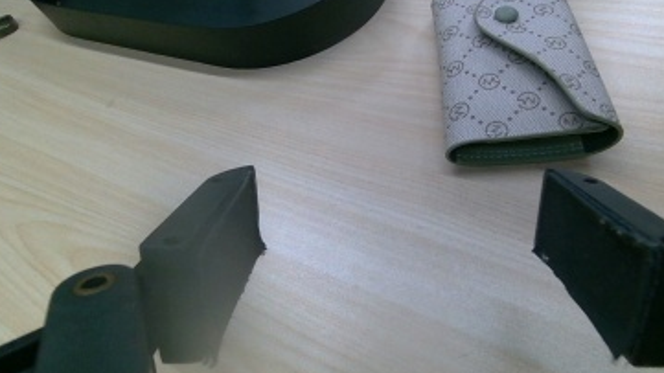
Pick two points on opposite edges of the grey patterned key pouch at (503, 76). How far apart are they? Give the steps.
Physical size ≈ 6.0 cm
Edges: (444, 95), (588, 50)
Apparent size = √((588 - 444)² + (95 - 50)²) = 151 px
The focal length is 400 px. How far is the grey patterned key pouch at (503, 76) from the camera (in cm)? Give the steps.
Distance from the camera = focal length · physical size / apparent size = 400 · 6.0 / 151 = 15.9 cm
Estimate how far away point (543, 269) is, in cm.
14.1
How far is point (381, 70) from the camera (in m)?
0.213
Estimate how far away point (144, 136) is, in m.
0.219
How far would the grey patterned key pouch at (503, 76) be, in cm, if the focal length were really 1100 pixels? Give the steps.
Distance from the camera = focal length · physical size / apparent size = 1100 · 6.0 / 151 = 43.7 cm
